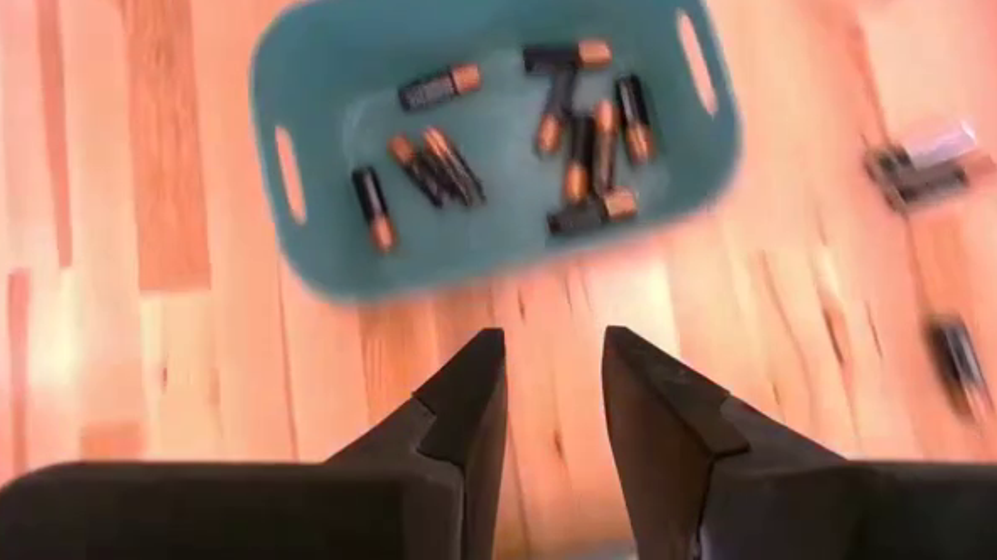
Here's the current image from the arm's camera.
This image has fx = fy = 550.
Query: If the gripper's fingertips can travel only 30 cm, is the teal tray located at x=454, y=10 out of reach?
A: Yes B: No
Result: B
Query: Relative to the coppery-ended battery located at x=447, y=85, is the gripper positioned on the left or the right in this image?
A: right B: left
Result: A
